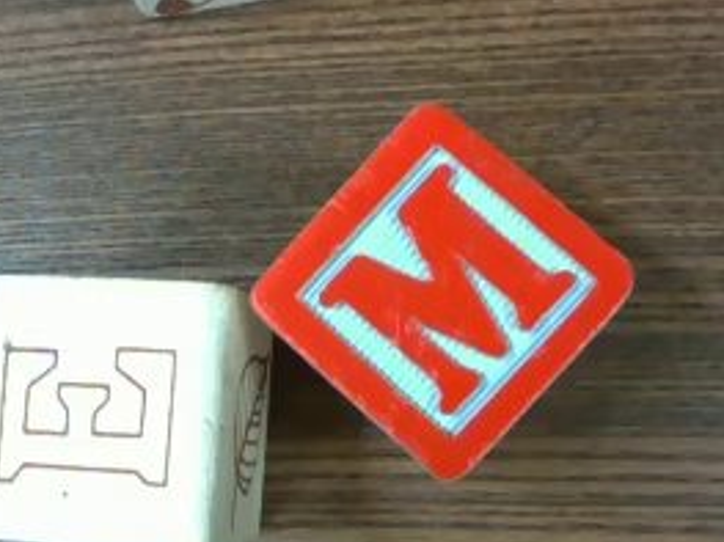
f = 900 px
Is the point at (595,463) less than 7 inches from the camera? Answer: Yes.
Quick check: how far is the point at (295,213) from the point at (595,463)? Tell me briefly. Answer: Measured point to point, the point at (295,213) and the point at (595,463) are 2.1 inches apart.
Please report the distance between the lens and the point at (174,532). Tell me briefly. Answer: The distance from the camera to the point at (174,532) is 3.7 inches.
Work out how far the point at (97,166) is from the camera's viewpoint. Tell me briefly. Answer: Along the camera's viewing axis, the point at (97,166) is 5.3 inches out.
